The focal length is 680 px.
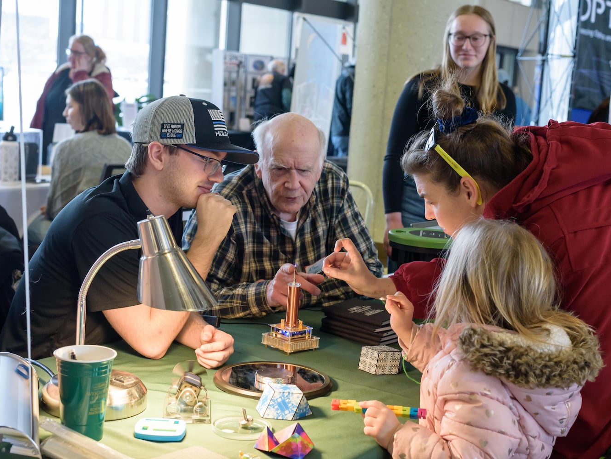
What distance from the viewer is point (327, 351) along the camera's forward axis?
1.96 metres

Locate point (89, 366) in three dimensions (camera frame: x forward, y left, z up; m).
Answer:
(1.25, 0.39, -0.25)

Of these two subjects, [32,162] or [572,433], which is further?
[32,162]

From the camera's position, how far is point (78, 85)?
4.91 m

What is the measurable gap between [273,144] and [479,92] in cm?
130

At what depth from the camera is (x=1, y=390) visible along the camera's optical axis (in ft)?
3.74

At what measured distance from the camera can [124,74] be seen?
28.3ft

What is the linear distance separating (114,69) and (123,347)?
728 centimetres

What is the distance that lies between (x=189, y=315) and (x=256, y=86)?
5.67m

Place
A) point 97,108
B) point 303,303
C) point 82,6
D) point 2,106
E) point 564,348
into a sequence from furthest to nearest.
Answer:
point 82,6 → point 2,106 → point 97,108 → point 303,303 → point 564,348

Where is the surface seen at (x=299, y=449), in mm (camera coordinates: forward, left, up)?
(1277, 11, -412)

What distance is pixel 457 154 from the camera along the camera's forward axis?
65.5 inches

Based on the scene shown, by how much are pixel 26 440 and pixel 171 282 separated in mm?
327

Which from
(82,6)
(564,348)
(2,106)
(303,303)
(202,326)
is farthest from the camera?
(82,6)

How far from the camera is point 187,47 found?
30.6 ft

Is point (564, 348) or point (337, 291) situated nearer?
point (564, 348)

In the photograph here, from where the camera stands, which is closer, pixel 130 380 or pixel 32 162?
pixel 130 380

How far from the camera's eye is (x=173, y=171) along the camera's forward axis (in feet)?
6.63

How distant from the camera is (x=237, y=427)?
1.39m

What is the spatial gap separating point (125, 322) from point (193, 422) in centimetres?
46

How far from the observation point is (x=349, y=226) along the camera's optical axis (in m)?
2.78

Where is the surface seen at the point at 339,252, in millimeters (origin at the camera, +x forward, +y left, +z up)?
(2116, -106, -72)

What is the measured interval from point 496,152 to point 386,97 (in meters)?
4.82
